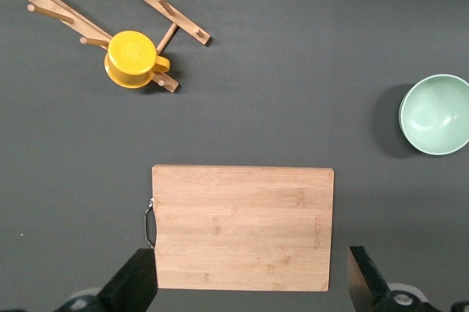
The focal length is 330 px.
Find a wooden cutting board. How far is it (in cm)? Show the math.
Location: (240, 227)
Endpoints: (156, 226), (331, 230)
Span in the image = sqrt((331 - 156)^2 + (230 - 226)^2) = 175 px
Physical span ≈ 32.6 cm
Depth = focal length * physical span / span in the image = 330 * 32.6 / 175 = 61.5 cm
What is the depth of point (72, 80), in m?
0.58
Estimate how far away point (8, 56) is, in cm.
57.9
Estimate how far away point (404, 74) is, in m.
0.59
